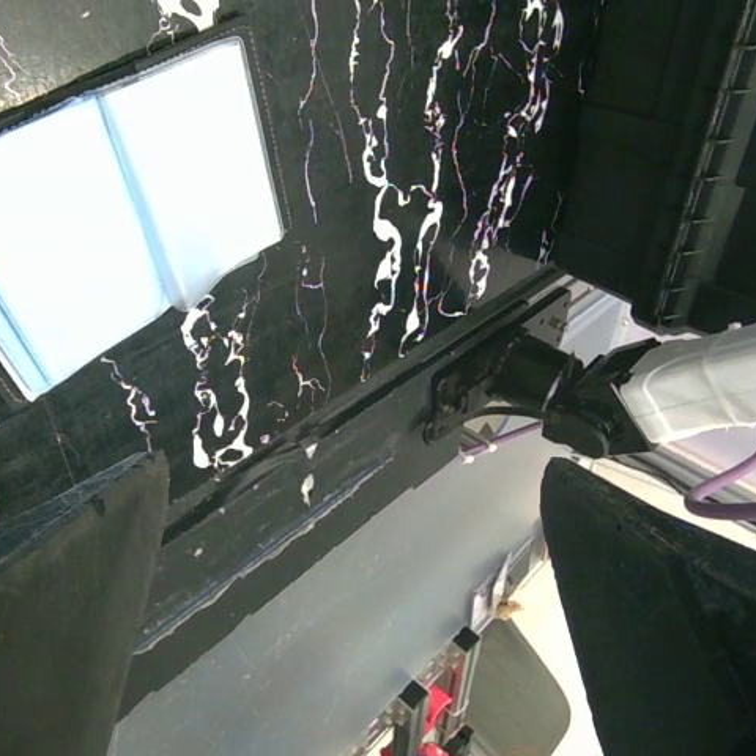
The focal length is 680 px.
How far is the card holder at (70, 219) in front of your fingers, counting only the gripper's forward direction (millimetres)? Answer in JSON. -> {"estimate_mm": 127}
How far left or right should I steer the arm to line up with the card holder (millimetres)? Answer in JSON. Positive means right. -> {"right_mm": -106}
